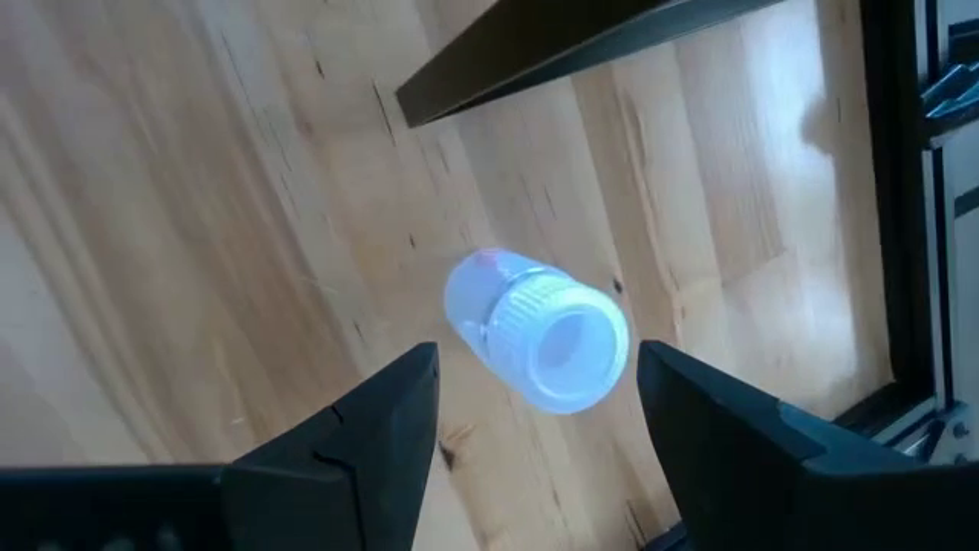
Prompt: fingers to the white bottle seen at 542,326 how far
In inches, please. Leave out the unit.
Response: 0.3

